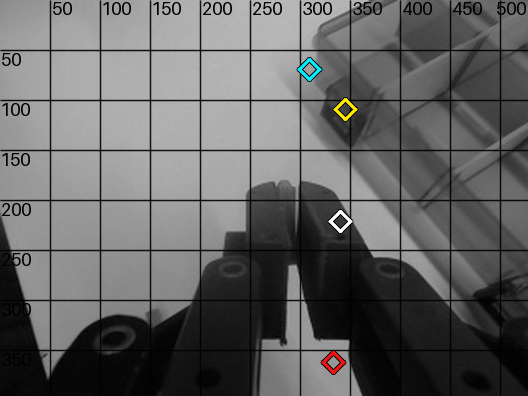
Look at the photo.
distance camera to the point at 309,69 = 22.5 centimetres
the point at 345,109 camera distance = 18.0 centimetres
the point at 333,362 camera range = 16.2 centimetres
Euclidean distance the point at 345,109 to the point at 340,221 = 11.0 centimetres
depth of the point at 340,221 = 8.4 centimetres
